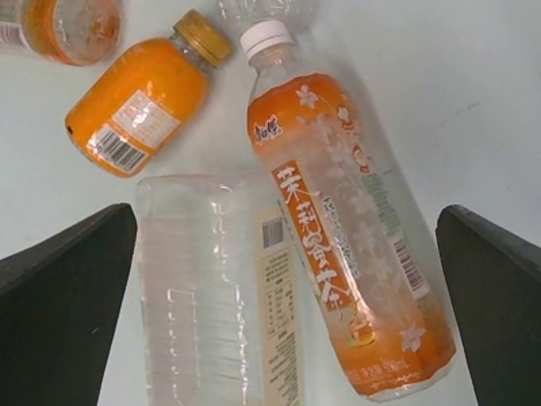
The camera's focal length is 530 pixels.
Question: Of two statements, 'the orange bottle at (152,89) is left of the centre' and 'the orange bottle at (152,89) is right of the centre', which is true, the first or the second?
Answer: the first

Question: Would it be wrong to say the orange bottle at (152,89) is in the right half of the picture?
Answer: yes

